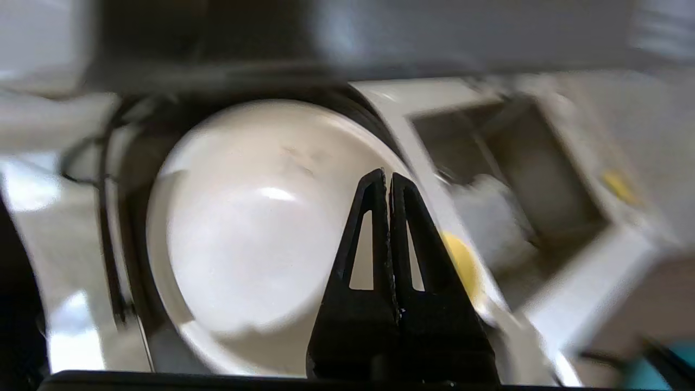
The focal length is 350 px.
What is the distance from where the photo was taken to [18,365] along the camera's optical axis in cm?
29.1

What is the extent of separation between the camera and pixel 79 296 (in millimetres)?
324

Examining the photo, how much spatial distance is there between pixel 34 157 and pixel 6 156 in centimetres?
2.2

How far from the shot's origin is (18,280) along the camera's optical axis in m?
0.314

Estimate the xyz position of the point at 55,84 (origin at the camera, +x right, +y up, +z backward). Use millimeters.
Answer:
(-306, 119, -364)

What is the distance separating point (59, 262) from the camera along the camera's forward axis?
1.080 feet

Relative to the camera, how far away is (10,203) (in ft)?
1.090

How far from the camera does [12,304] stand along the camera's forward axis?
30.6 cm

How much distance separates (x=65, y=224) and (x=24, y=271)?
5.1cm

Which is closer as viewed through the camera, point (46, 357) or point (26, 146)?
point (46, 357)

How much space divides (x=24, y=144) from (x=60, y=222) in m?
0.088

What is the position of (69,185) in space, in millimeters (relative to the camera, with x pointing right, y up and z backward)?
(-281, 14, -353)

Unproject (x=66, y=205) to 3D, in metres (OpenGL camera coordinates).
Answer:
(-0.280, -0.007, -0.346)

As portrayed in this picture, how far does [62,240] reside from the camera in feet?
1.103

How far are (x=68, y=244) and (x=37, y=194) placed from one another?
59 millimetres

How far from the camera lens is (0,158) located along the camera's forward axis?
0.341m

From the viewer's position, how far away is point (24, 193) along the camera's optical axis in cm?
33.8

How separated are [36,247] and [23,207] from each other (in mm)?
42
